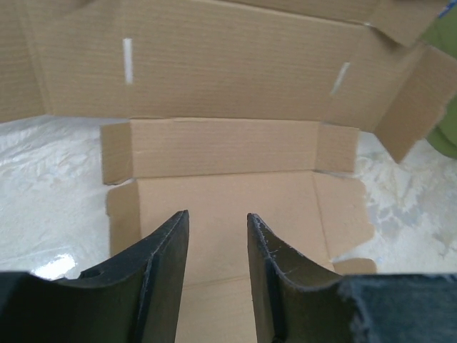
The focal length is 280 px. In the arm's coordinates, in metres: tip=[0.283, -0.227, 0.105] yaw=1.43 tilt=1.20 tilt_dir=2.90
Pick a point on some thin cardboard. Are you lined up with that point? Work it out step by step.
Thin cardboard: at (223, 169)
Going straight down, the gripper lands at: (192, 240)
Error right in the picture ≈ 0.025 m
Error up in the picture ≈ 0.065 m
Picture right, in the arm's axes = (cos(yaw), sin(yaw)) = (cos(1.43), sin(1.43)) = (0.140, 0.990)
Picture up, in the arm's axes = (-sin(yaw), cos(yaw)) = (-0.990, 0.140)
Move = error right × picture right + error up × picture up = 0.025 × (0.140, 0.990) + 0.065 × (-0.990, 0.140) = (-0.061, 0.034) m
New position = tip + move = (0.283, -0.227) + (-0.061, 0.034) = (0.222, -0.193) m
Length of the move = √((-0.061)² + 0.034²) = 0.070 m
Lined up (within 0.02 m)? 0.070 ≥ 0.02, so no
